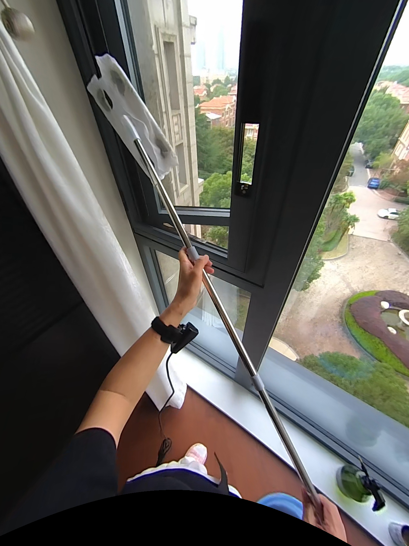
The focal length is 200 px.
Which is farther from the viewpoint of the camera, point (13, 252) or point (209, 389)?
point (209, 389)

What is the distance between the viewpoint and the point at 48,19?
515 mm

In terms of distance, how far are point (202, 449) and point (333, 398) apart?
880 millimetres

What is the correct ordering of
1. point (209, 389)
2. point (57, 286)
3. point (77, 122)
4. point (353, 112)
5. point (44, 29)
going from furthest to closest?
point (209, 389)
point (57, 286)
point (77, 122)
point (44, 29)
point (353, 112)

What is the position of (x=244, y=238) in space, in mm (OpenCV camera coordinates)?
(116, -99, 592)

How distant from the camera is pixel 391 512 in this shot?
100.0cm

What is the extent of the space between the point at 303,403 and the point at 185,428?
83.3cm

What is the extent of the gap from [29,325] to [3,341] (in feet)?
0.286

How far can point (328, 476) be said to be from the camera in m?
1.139

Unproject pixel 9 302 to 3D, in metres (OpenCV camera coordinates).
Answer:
(-0.706, 0.106, 0.739)

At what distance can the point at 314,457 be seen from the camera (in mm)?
1196

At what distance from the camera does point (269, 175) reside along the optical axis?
47.1 cm

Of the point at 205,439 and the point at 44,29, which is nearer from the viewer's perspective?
the point at 44,29

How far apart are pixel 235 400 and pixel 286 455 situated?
39.1 cm

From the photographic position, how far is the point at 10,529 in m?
0.766

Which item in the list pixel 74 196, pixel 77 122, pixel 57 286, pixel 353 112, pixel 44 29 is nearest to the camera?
pixel 353 112

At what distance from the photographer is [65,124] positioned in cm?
61.8

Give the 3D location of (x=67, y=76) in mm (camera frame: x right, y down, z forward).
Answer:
(-391, -559, 581)

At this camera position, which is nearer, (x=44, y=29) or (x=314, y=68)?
(x=314, y=68)

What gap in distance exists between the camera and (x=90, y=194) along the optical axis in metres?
0.450

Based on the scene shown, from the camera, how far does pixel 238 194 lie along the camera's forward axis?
0.521 m

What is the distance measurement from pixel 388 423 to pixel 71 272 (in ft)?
5.745

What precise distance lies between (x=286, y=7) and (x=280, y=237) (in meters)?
0.397
